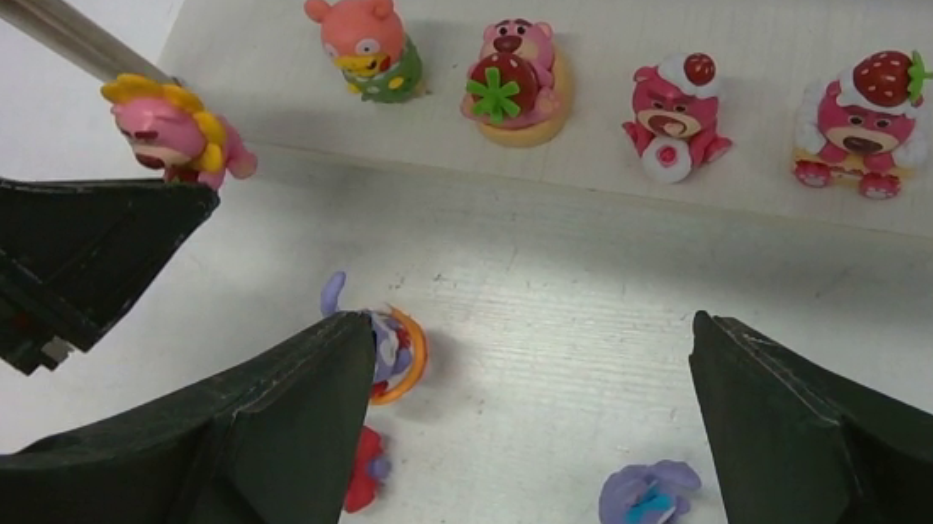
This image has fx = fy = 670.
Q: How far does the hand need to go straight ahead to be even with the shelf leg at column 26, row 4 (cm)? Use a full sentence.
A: The fingertips would draw even with the shelf leg at column 26, row 4 after a forward move of 20.0 cm.
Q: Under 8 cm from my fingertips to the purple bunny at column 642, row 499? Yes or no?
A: no
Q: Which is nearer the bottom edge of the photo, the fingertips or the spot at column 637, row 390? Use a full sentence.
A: The spot at column 637, row 390 is closer to the bottom edge than the fingertips.
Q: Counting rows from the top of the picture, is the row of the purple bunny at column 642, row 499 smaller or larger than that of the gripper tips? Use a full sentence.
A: The row number is larger for the purple bunny at column 642, row 499.
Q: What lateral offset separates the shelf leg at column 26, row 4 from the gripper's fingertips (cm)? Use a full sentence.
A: Measured sideways from the fingers, the position of the shelf leg at column 26, row 4 is 24.2 cm to the left.
